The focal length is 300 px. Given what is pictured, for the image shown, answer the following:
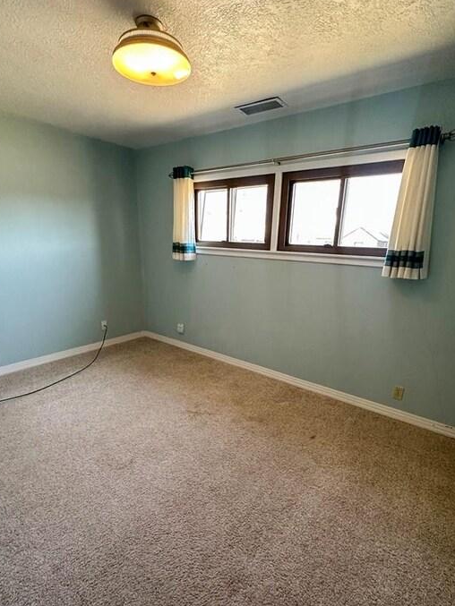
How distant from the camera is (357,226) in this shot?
2541 mm

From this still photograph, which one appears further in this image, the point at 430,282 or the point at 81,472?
the point at 430,282

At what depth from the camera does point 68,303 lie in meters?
3.52

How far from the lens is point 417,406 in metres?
2.26

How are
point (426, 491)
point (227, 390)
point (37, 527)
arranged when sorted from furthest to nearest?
point (227, 390)
point (426, 491)
point (37, 527)

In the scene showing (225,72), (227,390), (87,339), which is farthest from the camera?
(87,339)

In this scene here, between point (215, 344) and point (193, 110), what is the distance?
7.56 feet

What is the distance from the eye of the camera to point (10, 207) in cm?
304

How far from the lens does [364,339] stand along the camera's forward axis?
2481 millimetres

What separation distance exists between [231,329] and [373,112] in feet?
7.39

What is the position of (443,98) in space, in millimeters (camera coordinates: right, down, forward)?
(1415, -1315, 2082)

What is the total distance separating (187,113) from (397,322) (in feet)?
8.32

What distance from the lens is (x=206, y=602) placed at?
1.04 metres

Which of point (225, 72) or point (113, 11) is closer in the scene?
point (113, 11)

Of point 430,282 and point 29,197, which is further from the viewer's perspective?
point 29,197

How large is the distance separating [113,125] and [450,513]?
161 inches

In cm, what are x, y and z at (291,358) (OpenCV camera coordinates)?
(64, 57, 293)

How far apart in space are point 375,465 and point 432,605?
792 mm

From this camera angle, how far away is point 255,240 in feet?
10.3

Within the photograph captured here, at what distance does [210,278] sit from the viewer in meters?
3.50

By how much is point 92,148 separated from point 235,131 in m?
1.68

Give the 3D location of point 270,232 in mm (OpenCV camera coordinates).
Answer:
(423, -661, 2968)

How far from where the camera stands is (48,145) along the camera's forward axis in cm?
326
